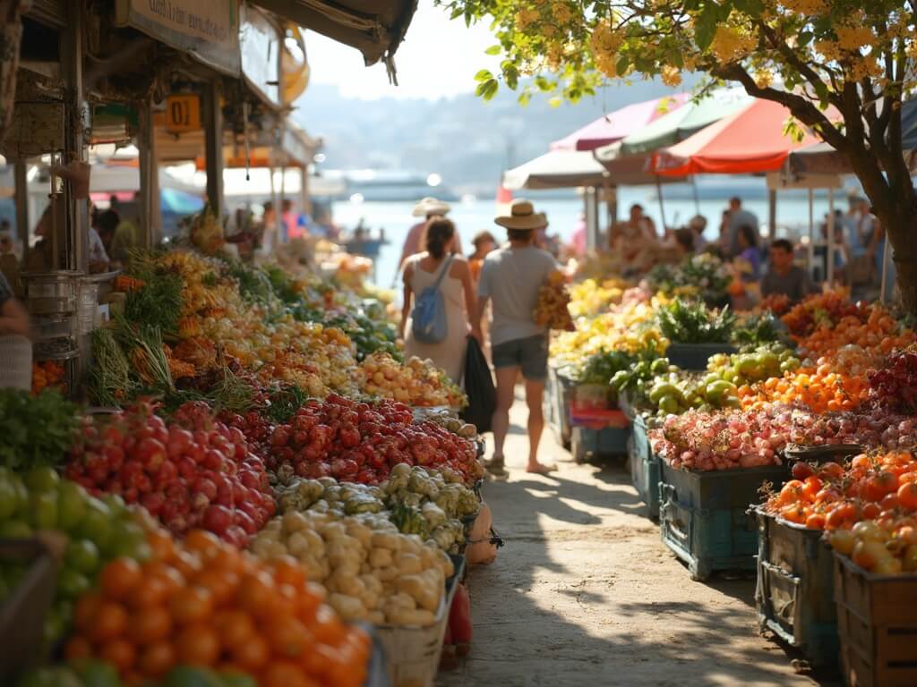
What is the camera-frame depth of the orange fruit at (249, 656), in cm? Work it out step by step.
Edge pixels: (253, 634), (253, 673)
Real size across the view ≈ 9.6 cm
Size in pixels = 673 - 634 = 39 px
Focal length ≈ 1170 px
Distance from the camera = focal length * real size / size in pixels = 1170 * 9.6 / 39 = 288.0 cm
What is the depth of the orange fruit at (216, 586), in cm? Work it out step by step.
Edge pixels: (198, 583), (240, 583)
Real size across the view ≈ 11.0 cm
Size in pixels = 240 - 198 = 42 px
Distance from the camera = focal length * real size / size in pixels = 1170 * 11.0 / 42 = 306.4 cm
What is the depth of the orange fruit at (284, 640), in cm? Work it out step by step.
Edge pixels: (266, 637), (309, 637)
Real size across the view ≈ 10.8 cm
Size in pixels = 309 - 266 = 43 px
Distance from the camera = focal length * real size / size in pixels = 1170 * 10.8 / 43 = 293.9 cm
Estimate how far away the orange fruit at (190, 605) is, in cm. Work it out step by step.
Edge pixels: (170, 605), (214, 605)
Real size across the view ≈ 11.0 cm
Size in pixels = 214 - 170 = 44 px
Distance from the camera = focal length * real size / size in pixels = 1170 * 11.0 / 44 = 292.5 cm
